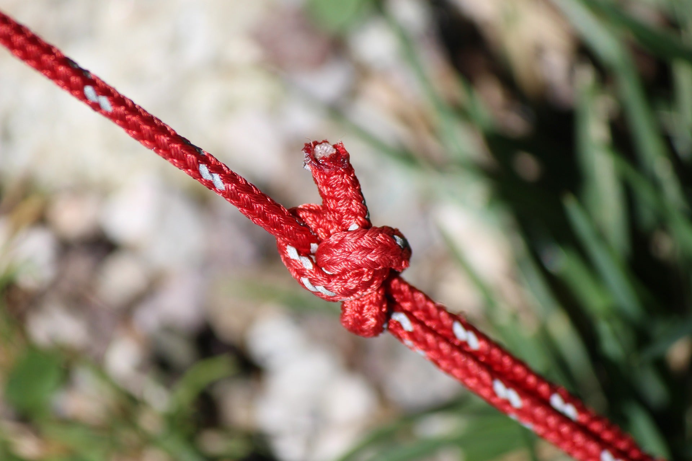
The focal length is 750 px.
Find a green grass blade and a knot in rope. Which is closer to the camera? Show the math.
Green grass blade: pixel (599, 165), depth ≈ 11.5 cm
Knot in rope: pixel (345, 245), depth ≈ 7.6 cm
Compare the depths: 7.6 < 11.5
Closer to the camera: knot in rope
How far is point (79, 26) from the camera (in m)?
0.142
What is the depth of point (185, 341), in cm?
13.9
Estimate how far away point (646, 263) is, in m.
0.122
